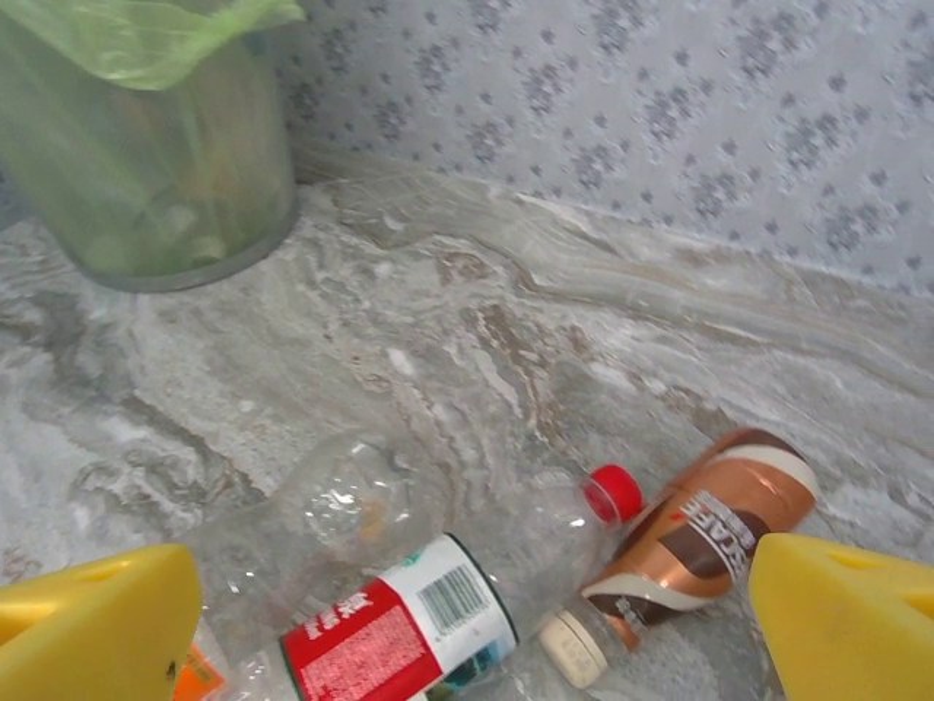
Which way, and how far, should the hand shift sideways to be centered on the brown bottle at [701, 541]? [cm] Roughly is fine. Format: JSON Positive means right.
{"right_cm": 11}
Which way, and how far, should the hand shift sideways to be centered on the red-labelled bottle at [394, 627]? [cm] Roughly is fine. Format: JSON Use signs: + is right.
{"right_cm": -3}
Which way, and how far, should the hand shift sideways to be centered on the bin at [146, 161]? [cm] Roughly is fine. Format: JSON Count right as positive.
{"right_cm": -23}
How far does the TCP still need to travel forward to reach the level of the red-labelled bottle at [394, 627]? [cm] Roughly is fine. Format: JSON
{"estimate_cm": 10}
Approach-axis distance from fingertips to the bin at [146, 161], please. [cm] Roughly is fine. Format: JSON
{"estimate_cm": 35}
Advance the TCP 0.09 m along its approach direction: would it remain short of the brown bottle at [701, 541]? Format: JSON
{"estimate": true}
